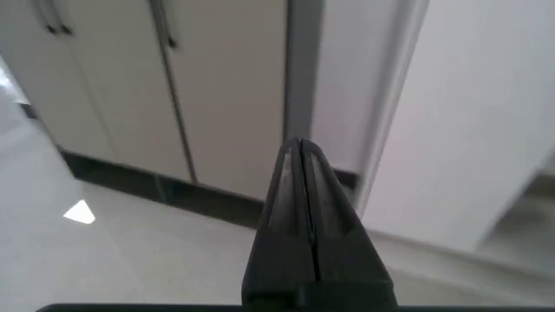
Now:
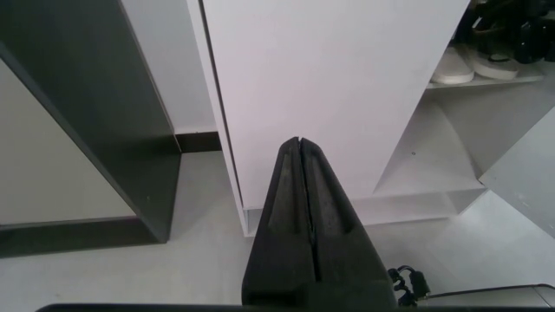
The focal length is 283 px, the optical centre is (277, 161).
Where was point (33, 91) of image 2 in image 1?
[288, 93]
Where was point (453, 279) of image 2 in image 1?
out of view
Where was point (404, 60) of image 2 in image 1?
[545, 124]
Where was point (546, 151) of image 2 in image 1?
out of view
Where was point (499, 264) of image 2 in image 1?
out of view
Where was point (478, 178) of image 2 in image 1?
out of view
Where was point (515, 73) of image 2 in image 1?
out of view
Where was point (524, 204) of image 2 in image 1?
out of view
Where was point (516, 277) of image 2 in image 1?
out of view
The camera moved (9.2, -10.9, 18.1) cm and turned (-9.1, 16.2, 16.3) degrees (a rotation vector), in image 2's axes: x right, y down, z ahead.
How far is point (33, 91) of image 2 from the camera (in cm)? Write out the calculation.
Same point in image 1: (288, 93)
Lens distortion: small
With the camera's turn undone = (288, 93) rotated by (9.1, -16.2, -16.3) degrees = (177, 51)
Disparity in x = 177 − 33 = 144 px
Pixels from centre = 177 − 277 = -100 px
Depth = (focal length × move right − pixels from centre × move ahead) ÷ disparity = (283 × 9.2 − (-100) × 18.1) ÷ 144 = (2603.6 − (-1810)) ÷ 144 = 4413.6 ÷ 144 = 30.7 cm
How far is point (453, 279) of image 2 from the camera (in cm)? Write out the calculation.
Same point in image 1: out of view, so can't triangulate
Depth ≈ 59.8 cm
